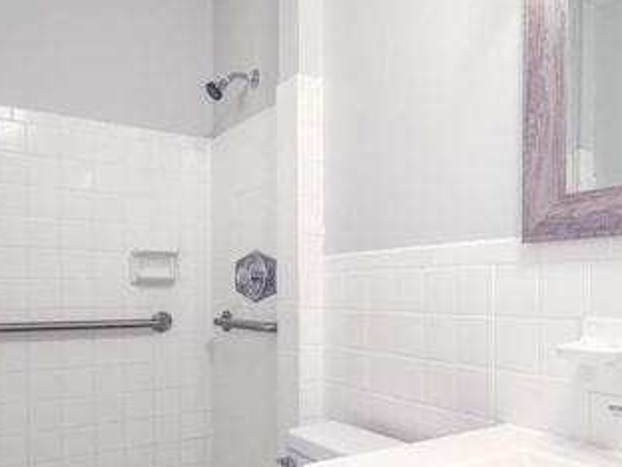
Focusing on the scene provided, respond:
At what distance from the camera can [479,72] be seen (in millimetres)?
1132

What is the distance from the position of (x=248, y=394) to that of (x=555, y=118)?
1407mm

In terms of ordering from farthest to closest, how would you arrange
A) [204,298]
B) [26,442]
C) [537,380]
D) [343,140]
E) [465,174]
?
[204,298], [26,442], [343,140], [465,174], [537,380]

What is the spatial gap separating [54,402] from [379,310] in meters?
1.27

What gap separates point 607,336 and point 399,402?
0.57m

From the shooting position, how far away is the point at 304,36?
164 cm

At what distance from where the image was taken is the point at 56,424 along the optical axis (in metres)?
1.89

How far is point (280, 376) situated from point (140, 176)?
100 centimetres

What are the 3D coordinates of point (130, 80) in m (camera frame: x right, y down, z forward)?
(-0.67, -0.56, 2.16)

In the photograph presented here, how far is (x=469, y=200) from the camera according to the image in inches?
44.5

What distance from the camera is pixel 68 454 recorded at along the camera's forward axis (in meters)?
1.90

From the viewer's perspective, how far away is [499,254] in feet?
3.41

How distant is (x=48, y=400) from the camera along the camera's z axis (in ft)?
6.21

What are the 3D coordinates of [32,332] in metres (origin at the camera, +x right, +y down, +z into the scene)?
(-0.94, 0.35, 1.88)

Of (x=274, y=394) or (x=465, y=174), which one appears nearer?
(x=465, y=174)

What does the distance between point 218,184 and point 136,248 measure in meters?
0.40

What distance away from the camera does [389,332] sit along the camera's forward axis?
1305 millimetres

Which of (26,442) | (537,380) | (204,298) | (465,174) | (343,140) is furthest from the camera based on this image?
(204,298)

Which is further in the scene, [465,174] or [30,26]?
[30,26]

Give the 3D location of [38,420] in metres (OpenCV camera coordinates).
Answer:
(-0.93, 0.65, 1.87)

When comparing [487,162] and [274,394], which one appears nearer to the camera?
[487,162]

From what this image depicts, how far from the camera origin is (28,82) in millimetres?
1988

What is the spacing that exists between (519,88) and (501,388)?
590 millimetres
